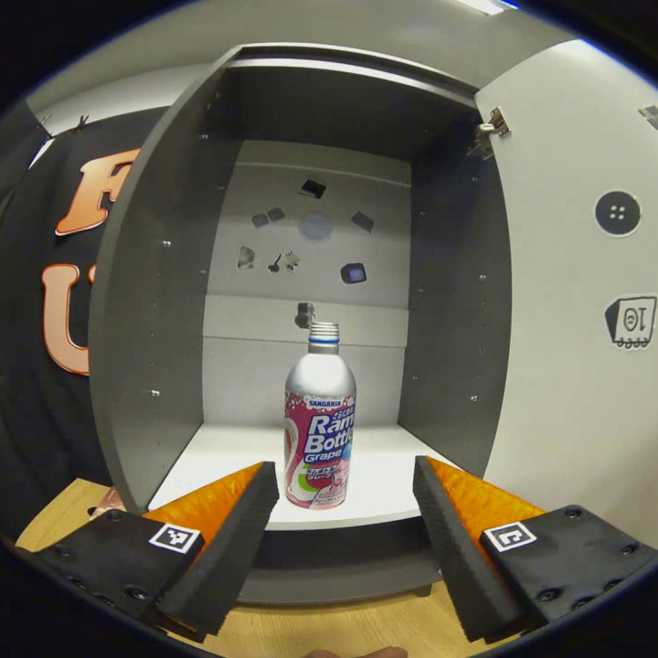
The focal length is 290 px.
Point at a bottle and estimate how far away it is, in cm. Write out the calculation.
Pixel: (321, 430)
Edges: (284, 414), (355, 416)
Size in the image = √((355 - 284)² + (416 - 414)²) = 71 px
Physical size ≈ 6.0 cm
Distance from the camera = focal length · physical size / size in the image = 290 · 6.0 / 71 = 24.5 cm
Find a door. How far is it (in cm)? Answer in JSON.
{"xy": [583, 384], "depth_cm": 15.9}
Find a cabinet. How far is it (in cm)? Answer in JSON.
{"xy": [153, 302], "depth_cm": 23.9}
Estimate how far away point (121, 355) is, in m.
0.179
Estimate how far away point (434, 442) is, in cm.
37.4
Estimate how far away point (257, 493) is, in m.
0.109
